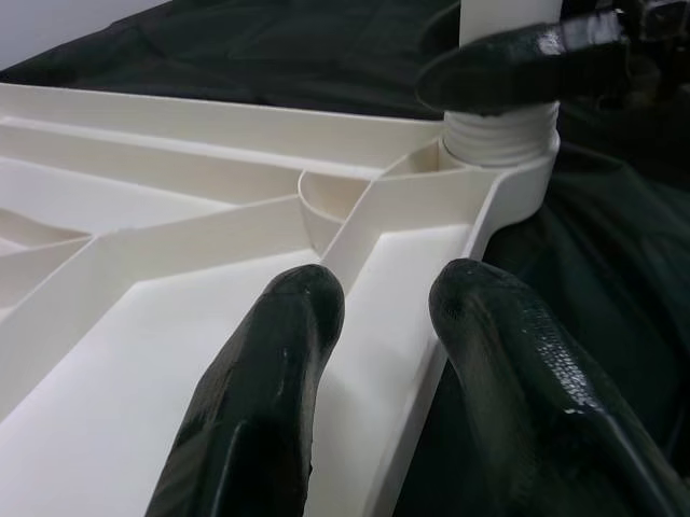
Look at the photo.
Operator: Is the point at x=446, y=154 more in the foreground than the point at x=491, y=310? Return JSON.
Robot: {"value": false}
Operator: Checking: how far is the point at x=522, y=302 from the point at x=404, y=170? (Unit: cm) Roughly is fine. Return JSON.
Robot: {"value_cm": 13}
Operator: How far does the camera sit from the point at x=474, y=417? (Unit: cm) Roughly is fine. Return JSON.
Robot: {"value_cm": 7}
Operator: Between the point at x=522, y=302 and the point at x=430, y=363, what's closest to the camera? Return JSON.
Robot: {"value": "point at x=522, y=302"}
